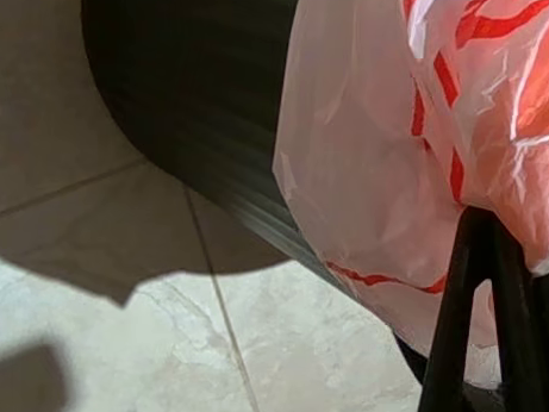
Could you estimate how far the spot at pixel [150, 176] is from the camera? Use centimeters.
The depth is 45.3cm.

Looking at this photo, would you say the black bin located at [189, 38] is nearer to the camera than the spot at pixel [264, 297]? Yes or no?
yes

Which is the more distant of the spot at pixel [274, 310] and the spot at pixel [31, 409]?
The spot at pixel [274, 310] is deeper.

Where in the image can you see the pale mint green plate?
There isn't a pale mint green plate in this view.

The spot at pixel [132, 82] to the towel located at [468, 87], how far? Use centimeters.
The camera can't see the towel from here.

